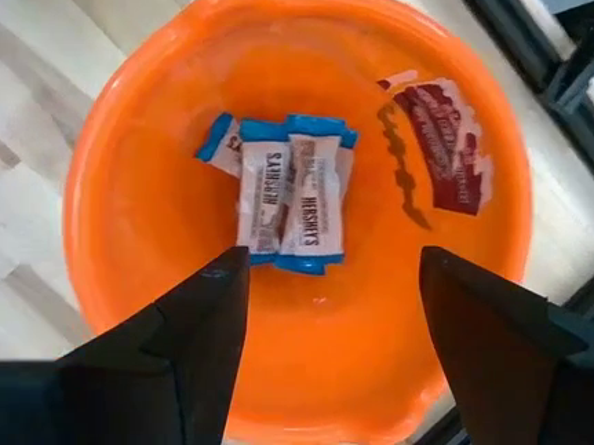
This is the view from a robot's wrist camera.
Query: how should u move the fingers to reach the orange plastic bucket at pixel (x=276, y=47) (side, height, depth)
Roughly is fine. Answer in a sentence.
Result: Using the gripper's own axes, the move from the fingertips to the orange plastic bucket is 2 cm to the left, 5 cm up and 10 cm forward.
